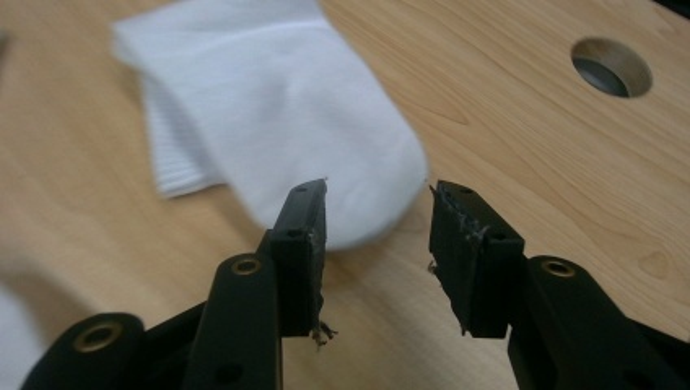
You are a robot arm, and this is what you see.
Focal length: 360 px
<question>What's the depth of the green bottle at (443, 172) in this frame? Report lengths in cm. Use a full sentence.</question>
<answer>I can't tell, because I don't see any green bottle.</answer>
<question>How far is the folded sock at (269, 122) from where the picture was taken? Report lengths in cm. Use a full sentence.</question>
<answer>The folded sock at (269, 122) sits 15.7 cm from the camera.</answer>
